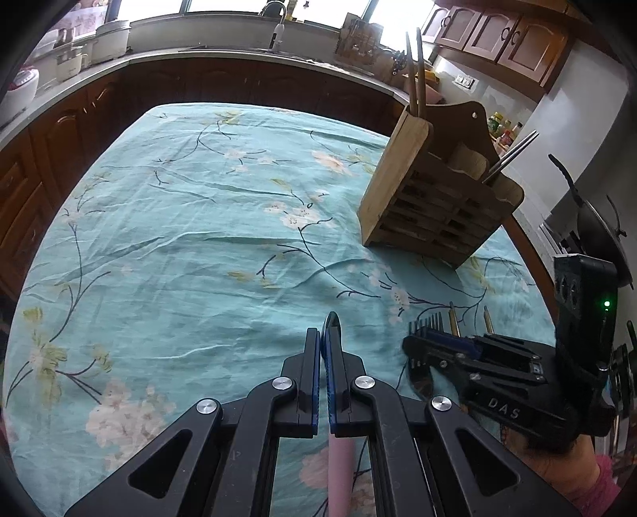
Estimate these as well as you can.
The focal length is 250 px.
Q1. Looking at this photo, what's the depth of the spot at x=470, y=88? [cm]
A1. That's 104.5 centimetres.

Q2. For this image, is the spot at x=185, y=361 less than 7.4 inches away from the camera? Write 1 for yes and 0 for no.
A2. 1

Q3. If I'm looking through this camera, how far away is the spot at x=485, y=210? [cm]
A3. I'd say 20.6 centimetres.

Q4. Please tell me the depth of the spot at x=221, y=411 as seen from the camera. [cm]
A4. Close to 6.2 centimetres.

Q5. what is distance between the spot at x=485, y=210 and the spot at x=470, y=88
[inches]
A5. I'd say 64.4 inches.

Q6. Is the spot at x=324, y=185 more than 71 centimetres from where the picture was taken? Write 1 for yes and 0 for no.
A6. 0

